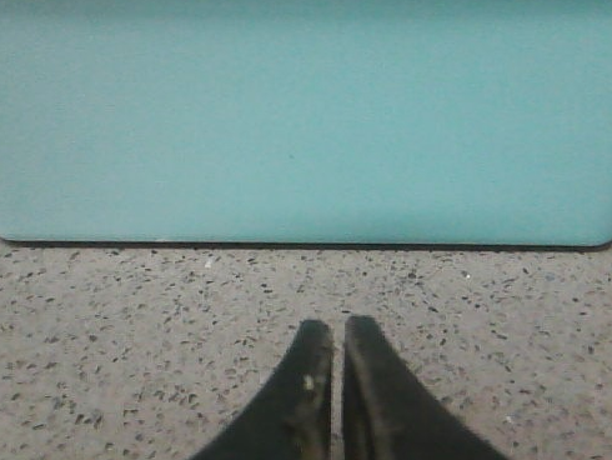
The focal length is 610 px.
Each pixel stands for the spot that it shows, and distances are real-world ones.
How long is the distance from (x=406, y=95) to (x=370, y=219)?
4.6 cm

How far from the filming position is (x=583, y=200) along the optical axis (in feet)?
0.63

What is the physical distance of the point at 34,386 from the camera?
0.562ft

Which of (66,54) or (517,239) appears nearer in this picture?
(66,54)

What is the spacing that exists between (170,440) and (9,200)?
3.92 inches

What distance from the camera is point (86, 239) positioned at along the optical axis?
0.704ft

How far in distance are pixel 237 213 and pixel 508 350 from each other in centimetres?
9.4

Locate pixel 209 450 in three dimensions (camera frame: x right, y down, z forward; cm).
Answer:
(-1.1, 2.4, 6.9)

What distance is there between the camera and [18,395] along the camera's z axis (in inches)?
6.66

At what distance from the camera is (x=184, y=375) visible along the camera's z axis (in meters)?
0.17

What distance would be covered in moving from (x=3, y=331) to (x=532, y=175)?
165 mm

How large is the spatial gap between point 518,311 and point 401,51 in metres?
0.09

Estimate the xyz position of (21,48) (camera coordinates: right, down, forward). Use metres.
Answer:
(-0.076, -0.049, 0.170)

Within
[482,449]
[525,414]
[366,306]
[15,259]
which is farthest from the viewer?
[15,259]

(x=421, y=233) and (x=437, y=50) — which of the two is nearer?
(x=437, y=50)

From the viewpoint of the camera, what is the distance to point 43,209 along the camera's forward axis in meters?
0.21

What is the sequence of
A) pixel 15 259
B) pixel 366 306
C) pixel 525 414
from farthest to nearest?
pixel 15 259
pixel 366 306
pixel 525 414

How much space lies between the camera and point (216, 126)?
7.16 inches

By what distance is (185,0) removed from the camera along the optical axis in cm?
15.9

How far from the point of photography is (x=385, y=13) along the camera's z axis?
157 millimetres

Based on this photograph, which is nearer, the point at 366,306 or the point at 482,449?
the point at 482,449

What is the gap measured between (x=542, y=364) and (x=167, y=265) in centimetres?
12.1

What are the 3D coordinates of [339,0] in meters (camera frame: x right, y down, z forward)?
(0.008, -0.059, 0.156)
